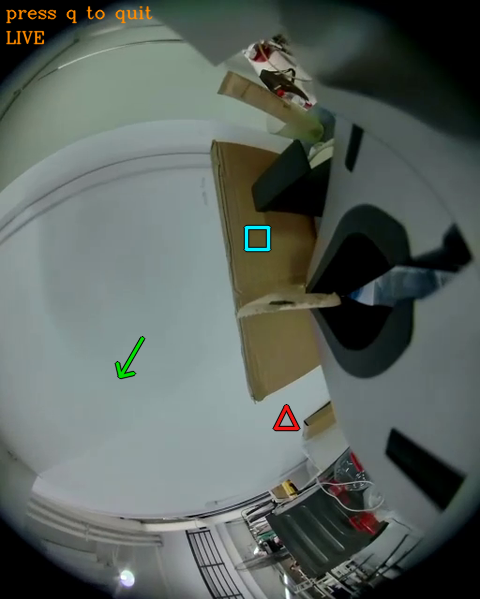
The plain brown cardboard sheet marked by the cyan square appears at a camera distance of 24.7 centimetres.
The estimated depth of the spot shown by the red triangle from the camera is 44.4 centimetres.
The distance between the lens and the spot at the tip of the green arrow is 22.0 centimetres.
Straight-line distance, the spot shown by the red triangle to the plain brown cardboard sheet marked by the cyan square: 63.4 centimetres.
